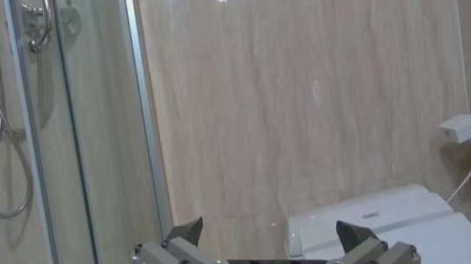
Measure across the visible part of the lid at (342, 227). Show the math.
Physical size ≈ 42.2 cm
Edges: (286, 243), (443, 200)
Apparent size = √((443 − 286)² + (243 − 200)²) = 163 px
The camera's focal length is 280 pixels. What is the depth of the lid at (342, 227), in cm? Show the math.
Depth = focal length × physical size / apparent size = 280 × 42.2 / 163 = 72.5 cm
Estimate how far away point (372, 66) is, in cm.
97.1
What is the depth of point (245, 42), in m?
0.964
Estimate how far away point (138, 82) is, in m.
0.940
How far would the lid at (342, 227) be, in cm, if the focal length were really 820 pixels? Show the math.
Depth = focal length × physical size / apparent size = 820 × 42.2 / 163 = 212.3 cm
